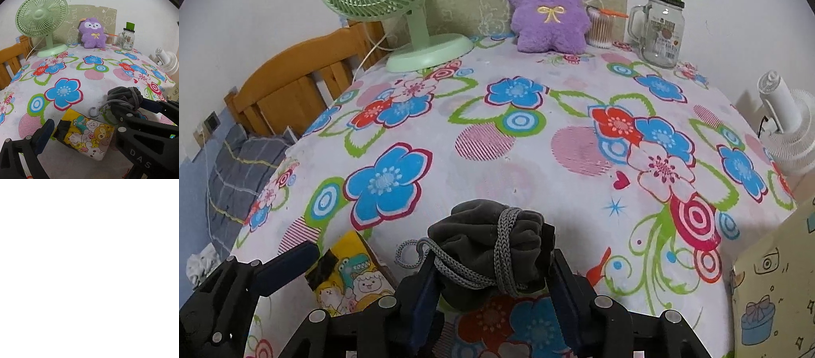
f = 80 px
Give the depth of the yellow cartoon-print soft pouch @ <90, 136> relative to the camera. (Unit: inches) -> Roughly 3 inches.
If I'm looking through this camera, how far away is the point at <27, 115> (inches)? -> Roughly 5 inches from the viewpoint.
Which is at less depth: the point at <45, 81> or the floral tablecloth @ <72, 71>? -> The closer one is the point at <45, 81>.
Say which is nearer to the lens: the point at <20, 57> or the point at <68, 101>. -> The point at <68, 101> sits closer.
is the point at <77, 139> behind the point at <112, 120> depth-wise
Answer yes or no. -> no
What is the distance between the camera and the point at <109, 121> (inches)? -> About 5 inches from the camera.
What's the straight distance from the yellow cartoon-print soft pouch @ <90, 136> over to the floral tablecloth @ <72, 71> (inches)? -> They're about 7 inches apart.
